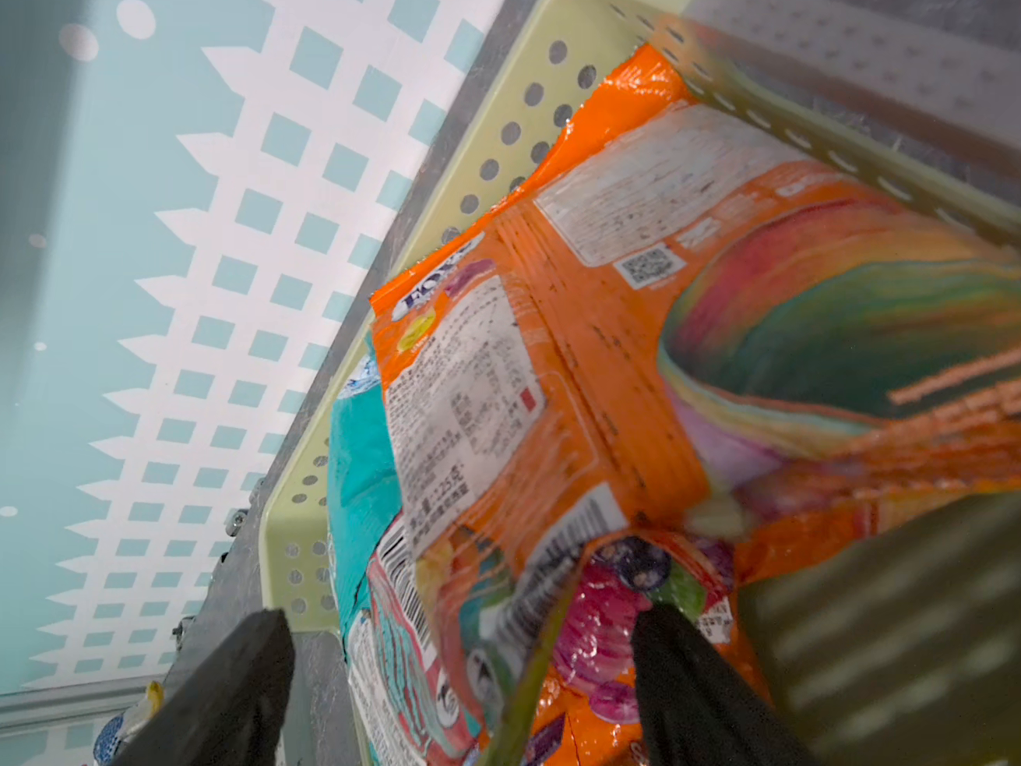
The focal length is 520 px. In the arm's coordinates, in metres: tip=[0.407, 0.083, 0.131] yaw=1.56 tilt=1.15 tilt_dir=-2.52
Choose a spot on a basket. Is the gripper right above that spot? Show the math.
Basket: pixel (983, 123)
Where the gripper would land: (483, 652)
Offset right in the image ≈ 0.083 m
Offset up in the image ≈ 0.073 m
Image right, in the arm's axes = (cos(yaw), sin(yaw)) = (cos(1.56), sin(1.56)) = (0.011, 1.000)
Image up, in the arm's axes = (-sin(yaw), cos(yaw)) = (-1.000, 0.011)
Move = offset right × image right + offset up × image up = 0.083 × (0.011, 1.000) + 0.073 × (-1.000, 0.011) = (-0.072, 0.084) m
Goal = tip + move = (0.407, 0.083) + (-0.072, 0.084) = (0.335, 0.167) m
Distance to move = √((-0.072)² + 0.084²) = 0.111 m
Lined up (within 0.02 m)? 0.111 ≥ 0.02, so no
